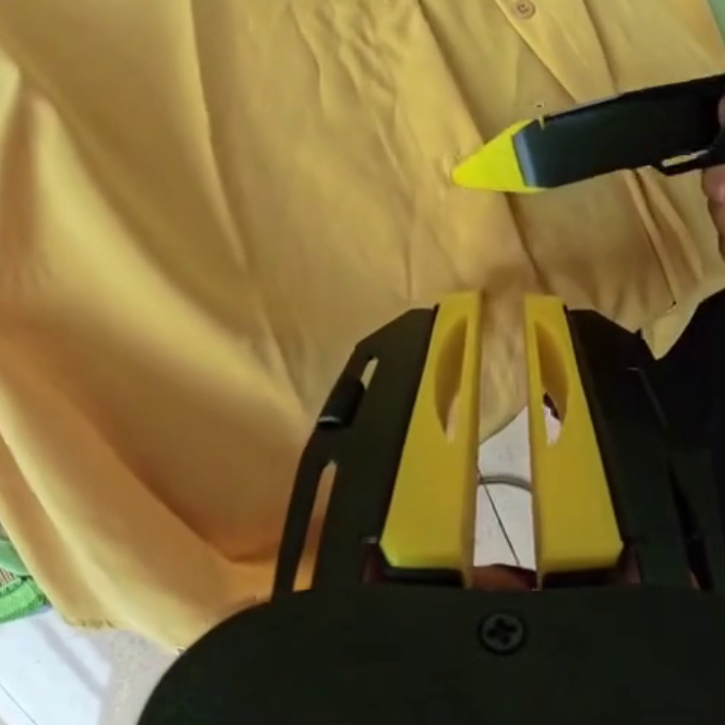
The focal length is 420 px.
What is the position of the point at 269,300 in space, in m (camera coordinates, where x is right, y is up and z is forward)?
(-0.048, 0.030, 0.215)

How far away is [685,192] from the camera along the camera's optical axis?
244 millimetres

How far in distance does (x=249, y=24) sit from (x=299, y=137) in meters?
0.081

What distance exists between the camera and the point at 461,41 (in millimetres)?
225

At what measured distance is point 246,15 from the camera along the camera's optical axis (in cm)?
19.7

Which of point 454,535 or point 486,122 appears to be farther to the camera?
point 486,122

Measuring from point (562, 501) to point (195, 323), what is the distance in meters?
0.185

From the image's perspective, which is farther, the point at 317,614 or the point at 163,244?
the point at 163,244

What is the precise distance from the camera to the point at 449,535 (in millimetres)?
68

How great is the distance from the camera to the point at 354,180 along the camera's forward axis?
0.218 metres

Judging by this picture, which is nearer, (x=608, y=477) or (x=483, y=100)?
(x=608, y=477)

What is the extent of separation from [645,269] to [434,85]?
197mm

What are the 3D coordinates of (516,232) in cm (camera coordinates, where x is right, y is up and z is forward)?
(8.9, 7.8, 23.3)

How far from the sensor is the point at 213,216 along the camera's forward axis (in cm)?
20.6

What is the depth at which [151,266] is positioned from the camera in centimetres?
19.7

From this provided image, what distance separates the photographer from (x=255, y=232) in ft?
0.691

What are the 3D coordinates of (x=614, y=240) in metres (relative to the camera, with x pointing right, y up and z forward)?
(0.169, 0.083, 0.245)

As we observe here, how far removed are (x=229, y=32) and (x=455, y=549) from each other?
266mm

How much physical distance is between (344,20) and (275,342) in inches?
7.57

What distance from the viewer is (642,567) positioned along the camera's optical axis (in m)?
0.052

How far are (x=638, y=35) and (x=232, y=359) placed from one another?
1.390 feet
